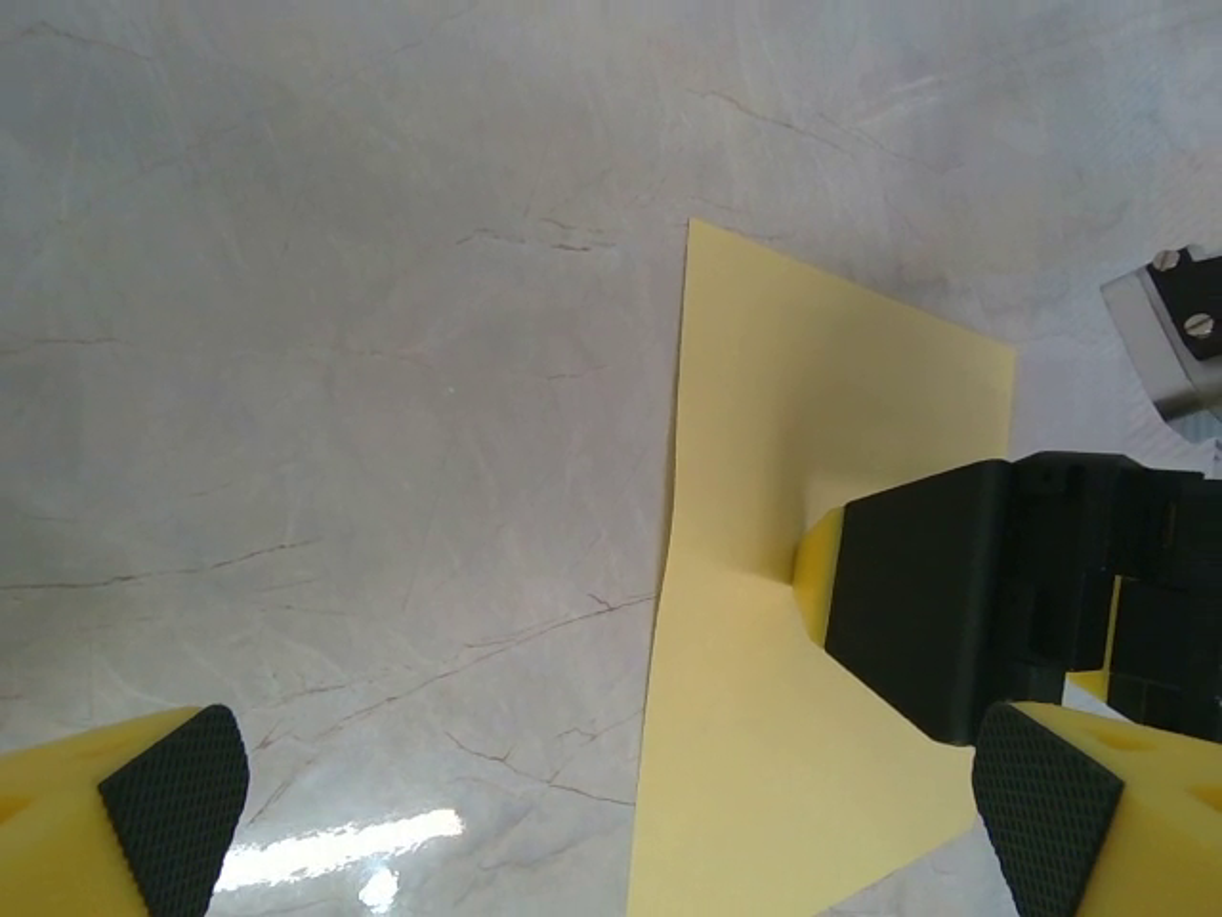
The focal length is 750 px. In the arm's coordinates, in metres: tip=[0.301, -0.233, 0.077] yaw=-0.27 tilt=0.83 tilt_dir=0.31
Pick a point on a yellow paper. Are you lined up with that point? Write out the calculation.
Yellow paper: at (787, 791)
Where the gripper would land if lowered vertically: (386, 647)
Error right in the picture ≈ 0.125 m
Error up in the picture ≈ -0.068 m
Picture right, in the arm's axes = (cos(yaw), sin(yaw)) = (cos(-0.27), sin(-0.27)) = (0.964, -0.267)
Picture up, in the arm's axes = (-sin(yaw), cos(yaw)) = (0.267, 0.964)
Move = error right × picture right + error up × picture up = 0.125 × (0.964, -0.267) + (-0.068) × (0.267, 0.964) = (0.102, -0.099) m
Target = tip + move = (0.301, -0.233) + (0.102, -0.099) = (0.403, -0.332) m
Length of the move = √(0.102² + (-0.099)²) = 0.142 m
Lined up (within 0.02 m)? 0.142 ≥ 0.02, so no
